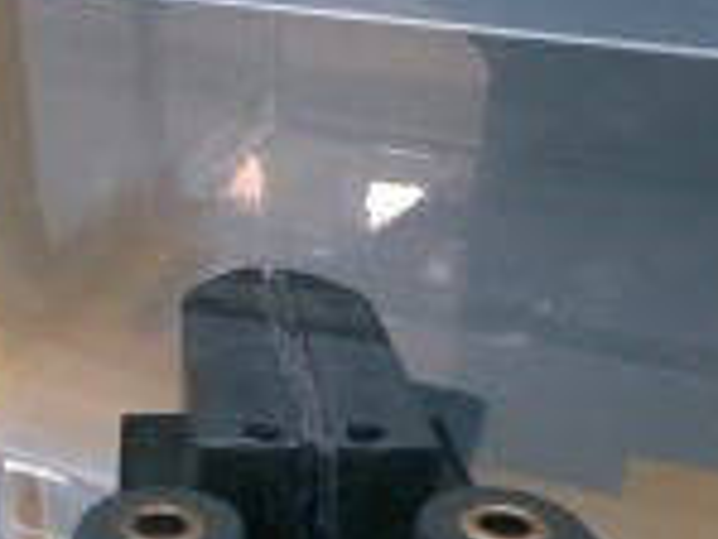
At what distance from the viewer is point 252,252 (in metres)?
0.14

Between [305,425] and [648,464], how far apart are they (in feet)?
0.17

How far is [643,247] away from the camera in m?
0.10

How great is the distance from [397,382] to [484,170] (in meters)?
0.03

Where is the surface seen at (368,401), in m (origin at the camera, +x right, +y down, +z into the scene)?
(0.000, 0.011, 0.091)

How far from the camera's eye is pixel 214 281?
13.0 centimetres

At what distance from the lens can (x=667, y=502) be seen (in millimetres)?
122

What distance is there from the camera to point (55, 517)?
0.15 meters

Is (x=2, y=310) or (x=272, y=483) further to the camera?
(x=2, y=310)

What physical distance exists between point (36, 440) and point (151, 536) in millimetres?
87

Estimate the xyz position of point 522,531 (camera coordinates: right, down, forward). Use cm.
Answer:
(1.1, 1.9, 7.8)

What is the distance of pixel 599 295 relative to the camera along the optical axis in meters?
0.11

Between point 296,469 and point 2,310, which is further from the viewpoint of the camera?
point 2,310

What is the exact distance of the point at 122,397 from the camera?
151mm

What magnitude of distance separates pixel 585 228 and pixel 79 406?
8.1cm

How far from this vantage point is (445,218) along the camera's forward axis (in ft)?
0.38
